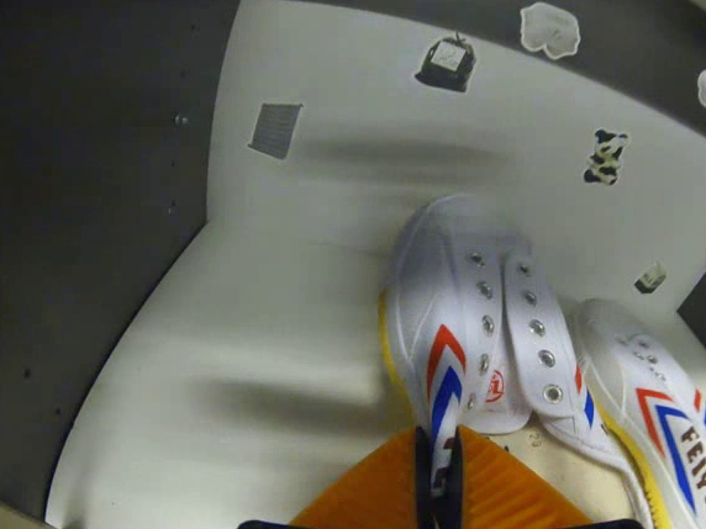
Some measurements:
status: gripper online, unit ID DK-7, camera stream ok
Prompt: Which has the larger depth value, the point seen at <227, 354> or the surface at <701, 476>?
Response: The point seen at <227, 354>.

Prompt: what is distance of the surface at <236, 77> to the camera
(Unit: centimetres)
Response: 23 cm.

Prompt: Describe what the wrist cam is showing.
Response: An orange-fingered gripper is at a pair of white sneakers with red and blue stripes, on a white surface with a few stickers or pictures on the panel behind.

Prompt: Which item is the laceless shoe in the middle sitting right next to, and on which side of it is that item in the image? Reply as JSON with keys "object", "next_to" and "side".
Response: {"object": "middle shoe", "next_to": "other white shoe", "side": "right"}

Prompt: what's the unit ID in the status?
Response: DK-7

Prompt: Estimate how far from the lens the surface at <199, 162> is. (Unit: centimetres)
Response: 26 cm.

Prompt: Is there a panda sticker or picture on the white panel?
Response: Yes, on the right side.

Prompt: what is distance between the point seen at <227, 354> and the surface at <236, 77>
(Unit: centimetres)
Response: 20 cm.

